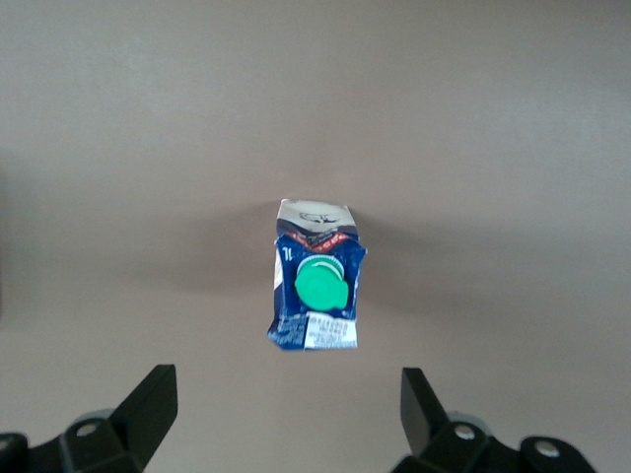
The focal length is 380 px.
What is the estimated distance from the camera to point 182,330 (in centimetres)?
46.1

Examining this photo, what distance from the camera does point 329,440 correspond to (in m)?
0.50

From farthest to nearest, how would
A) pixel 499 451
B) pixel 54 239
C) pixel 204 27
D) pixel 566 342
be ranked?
pixel 566 342 > pixel 54 239 > pixel 204 27 > pixel 499 451

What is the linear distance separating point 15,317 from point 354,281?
0.45m

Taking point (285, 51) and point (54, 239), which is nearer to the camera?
point (285, 51)

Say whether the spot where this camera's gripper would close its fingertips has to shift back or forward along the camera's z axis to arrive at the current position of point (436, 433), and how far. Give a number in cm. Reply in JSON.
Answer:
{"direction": "back", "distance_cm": 5.3}

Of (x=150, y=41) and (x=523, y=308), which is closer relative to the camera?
(x=150, y=41)

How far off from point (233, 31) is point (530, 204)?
372 millimetres

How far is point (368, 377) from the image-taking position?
18.75 inches

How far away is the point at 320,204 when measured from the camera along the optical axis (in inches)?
16.22

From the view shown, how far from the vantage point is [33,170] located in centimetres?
41.6

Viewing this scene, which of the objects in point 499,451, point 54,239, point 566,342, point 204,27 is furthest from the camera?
point 566,342

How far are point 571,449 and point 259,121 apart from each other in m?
0.38

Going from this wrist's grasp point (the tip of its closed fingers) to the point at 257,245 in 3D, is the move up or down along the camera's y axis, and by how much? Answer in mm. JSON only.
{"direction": "up", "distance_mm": 51}

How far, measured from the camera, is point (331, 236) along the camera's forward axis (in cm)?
27.5

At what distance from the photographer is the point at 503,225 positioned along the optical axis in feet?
1.42

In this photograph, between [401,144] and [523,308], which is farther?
[523,308]

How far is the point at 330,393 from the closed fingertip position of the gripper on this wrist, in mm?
347

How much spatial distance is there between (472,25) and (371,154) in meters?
0.16

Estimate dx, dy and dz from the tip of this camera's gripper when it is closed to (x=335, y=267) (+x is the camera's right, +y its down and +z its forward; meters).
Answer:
(0.022, -0.041, 0.080)

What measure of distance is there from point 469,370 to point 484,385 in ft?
0.10

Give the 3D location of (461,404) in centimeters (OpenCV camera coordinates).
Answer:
(18.4, 21.3, 48.5)

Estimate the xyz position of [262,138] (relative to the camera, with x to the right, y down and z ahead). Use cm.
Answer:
(-5.9, -10.7, 41.0)

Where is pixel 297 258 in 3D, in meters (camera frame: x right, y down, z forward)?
(-0.014, 0.013, 0.250)

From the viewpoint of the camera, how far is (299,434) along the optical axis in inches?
19.47

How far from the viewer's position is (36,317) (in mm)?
456

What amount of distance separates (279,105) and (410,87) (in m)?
0.14
